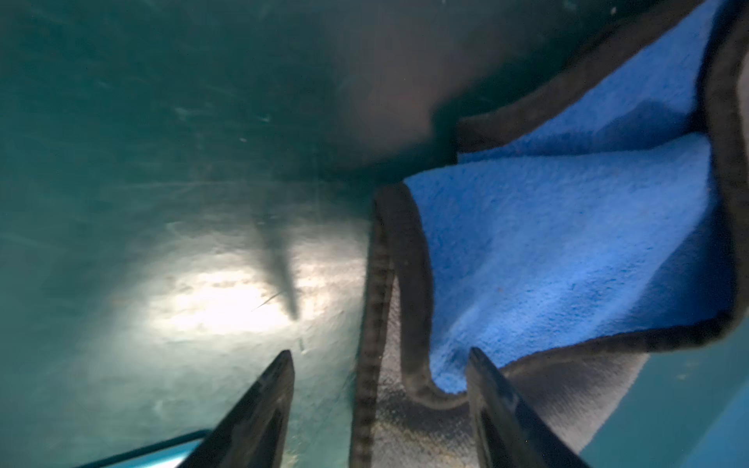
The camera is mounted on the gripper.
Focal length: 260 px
Q: how far left or right do the fingers have to go to be in line with the cloth seen at [567, 251]
A: left: 7.1 cm
B: right: 7.1 cm
A: B
Q: The cloth seen at [567, 251]: does the gripper go up or down in its camera picture to point straight at it?
A: down
B: up
A: B
Q: How much approach distance remains between the fingertips and the cloth seen at [567, 251] in cm?
A: 2.1 cm
